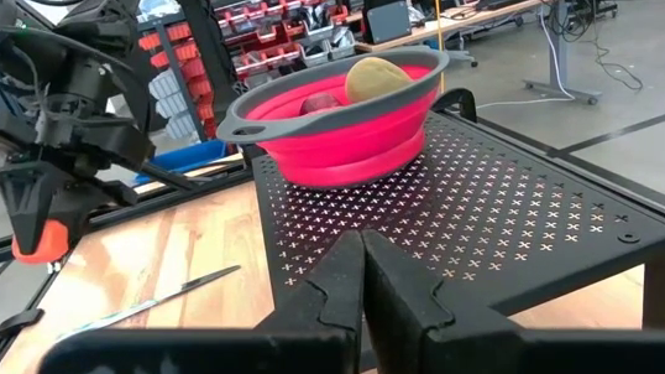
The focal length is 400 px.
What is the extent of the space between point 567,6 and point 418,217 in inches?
123.98

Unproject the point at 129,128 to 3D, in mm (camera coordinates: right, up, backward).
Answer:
(-198, 57, -377)

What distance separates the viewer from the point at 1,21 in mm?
326

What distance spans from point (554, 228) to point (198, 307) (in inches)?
15.39

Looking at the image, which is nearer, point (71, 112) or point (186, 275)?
point (71, 112)

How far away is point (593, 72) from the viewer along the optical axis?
325.4 cm

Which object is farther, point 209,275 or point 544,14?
point 544,14

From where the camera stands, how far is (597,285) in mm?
361

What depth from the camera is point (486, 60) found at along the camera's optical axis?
4.34 meters

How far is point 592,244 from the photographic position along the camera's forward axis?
0.22 metres

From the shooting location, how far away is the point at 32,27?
34.8 cm

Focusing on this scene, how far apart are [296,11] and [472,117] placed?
5.527 feet

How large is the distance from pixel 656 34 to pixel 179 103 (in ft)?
13.80

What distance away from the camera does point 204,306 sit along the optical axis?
468 millimetres

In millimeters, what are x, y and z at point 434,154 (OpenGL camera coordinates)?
(91, 30, -361)

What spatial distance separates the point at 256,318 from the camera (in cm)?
43.0

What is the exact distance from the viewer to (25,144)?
1.068 feet

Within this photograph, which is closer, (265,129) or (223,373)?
(223,373)

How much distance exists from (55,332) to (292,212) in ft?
1.29

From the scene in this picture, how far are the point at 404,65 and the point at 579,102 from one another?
2978 mm

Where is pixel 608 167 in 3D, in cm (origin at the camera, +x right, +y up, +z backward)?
(140.8, 9.9, -206.1)

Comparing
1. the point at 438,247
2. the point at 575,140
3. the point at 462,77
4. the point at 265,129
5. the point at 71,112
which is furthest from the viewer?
the point at 462,77

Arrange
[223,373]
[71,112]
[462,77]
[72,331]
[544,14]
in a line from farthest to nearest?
[462,77] > [544,14] > [72,331] > [71,112] > [223,373]
